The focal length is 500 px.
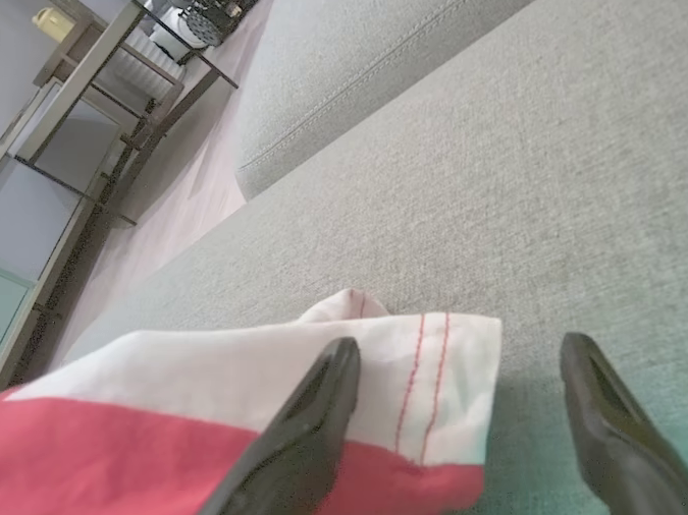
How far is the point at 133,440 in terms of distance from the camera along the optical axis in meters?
0.098

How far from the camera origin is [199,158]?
2120 millimetres

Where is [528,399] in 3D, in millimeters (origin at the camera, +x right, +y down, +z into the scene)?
(46, 36, 119)

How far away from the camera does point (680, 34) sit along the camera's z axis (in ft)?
0.491

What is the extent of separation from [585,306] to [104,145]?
2.919 metres

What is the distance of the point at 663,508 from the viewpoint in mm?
57

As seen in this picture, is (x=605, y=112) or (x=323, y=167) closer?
(x=605, y=112)

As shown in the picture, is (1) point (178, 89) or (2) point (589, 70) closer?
(2) point (589, 70)

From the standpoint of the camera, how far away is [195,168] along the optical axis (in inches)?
82.67

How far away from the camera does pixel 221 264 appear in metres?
0.341

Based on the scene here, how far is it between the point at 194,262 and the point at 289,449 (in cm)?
32.4

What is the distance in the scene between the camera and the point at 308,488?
8.0 centimetres

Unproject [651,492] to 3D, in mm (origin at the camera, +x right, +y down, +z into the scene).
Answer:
(42, 32, 59)

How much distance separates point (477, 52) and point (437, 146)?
7.2 cm

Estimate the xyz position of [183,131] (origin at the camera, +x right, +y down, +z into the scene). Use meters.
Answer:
(-0.701, -0.558, 2.540)

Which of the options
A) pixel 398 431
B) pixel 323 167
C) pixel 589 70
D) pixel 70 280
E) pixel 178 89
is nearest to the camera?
pixel 398 431

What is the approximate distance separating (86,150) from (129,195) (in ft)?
0.870

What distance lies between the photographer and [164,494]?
0.092m

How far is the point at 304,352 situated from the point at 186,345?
2.3cm

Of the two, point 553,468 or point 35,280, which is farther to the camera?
point 35,280

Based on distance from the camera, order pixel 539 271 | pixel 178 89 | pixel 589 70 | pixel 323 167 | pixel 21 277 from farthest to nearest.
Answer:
pixel 178 89
pixel 21 277
pixel 323 167
pixel 589 70
pixel 539 271

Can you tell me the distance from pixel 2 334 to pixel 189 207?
0.882m

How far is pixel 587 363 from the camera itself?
86 mm
